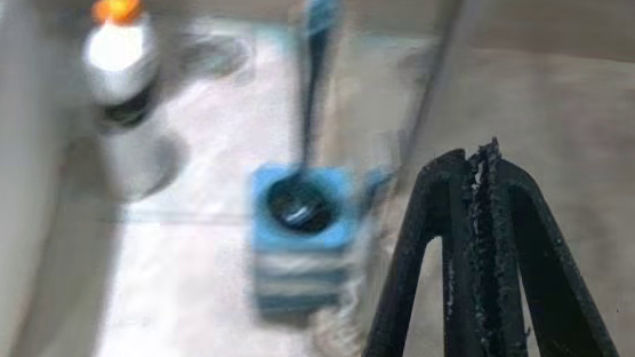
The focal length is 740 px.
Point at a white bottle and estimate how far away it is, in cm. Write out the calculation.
Location: (120, 47)
Endpoints: (93, 97), (154, 90)
Span in pixels = sqrt((154 - 93)**2 + (97 - 90)**2) = 61 px
True span ~ 5.6 cm
Depth = focal length * true span / span in pixels = 740 * 5.6 / 61 = 67.9 cm
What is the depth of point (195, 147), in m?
0.900
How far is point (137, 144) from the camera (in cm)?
75.5
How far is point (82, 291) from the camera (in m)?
0.766
